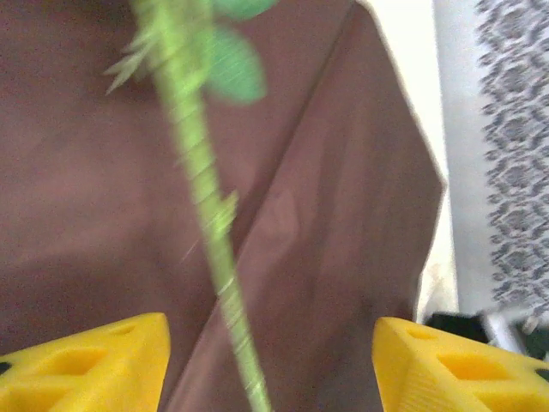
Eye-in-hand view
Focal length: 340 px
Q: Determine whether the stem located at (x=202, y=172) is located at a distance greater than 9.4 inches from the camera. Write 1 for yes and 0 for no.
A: 0
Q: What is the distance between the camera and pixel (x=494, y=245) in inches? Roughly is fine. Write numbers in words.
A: Nineteen inches
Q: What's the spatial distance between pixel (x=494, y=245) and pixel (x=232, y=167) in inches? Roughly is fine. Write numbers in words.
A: Eighteen inches
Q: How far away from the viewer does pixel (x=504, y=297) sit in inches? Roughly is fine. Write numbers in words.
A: Nineteen inches
